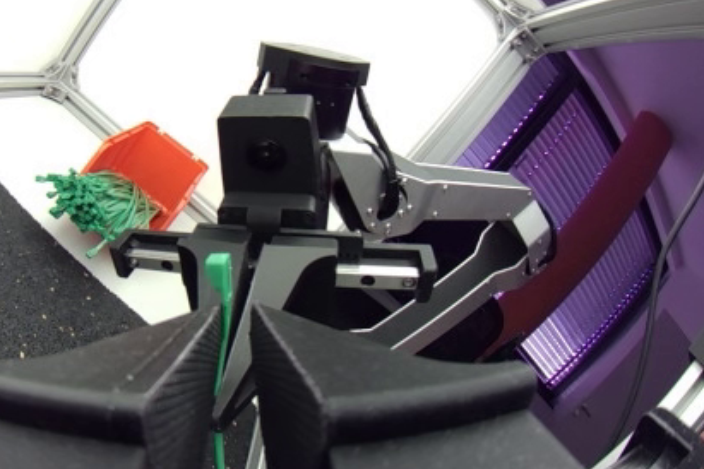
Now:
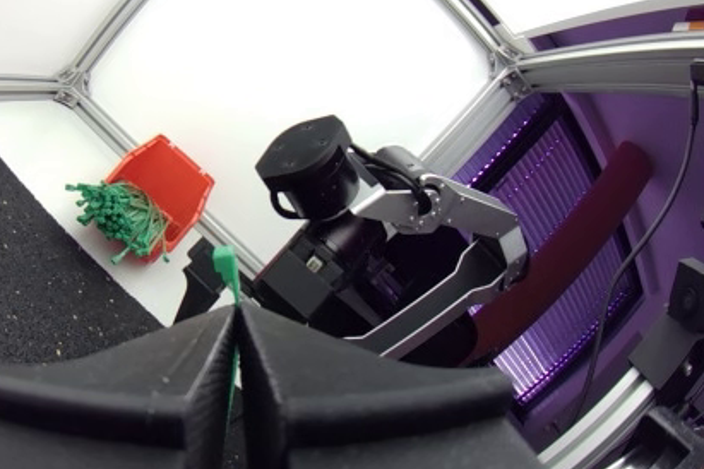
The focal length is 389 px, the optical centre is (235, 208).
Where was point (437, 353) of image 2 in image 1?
[459, 340]
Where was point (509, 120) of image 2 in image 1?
[523, 87]
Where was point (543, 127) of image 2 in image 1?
[559, 100]
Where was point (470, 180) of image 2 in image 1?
[487, 156]
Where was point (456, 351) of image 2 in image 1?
[481, 337]
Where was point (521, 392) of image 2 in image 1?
[550, 376]
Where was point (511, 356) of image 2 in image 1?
[538, 339]
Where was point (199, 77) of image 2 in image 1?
[188, 60]
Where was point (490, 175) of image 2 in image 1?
[509, 152]
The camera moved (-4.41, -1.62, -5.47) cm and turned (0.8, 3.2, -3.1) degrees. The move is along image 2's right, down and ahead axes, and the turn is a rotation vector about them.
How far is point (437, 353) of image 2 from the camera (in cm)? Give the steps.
In image 1: (459, 340)
Lens distortion: too large to triangulate
Estimated depth: about 134.6 cm
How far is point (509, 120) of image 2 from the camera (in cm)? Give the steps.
In image 1: (523, 87)
Lens distortion: too large to triangulate
Estimated depth: about 221.7 cm
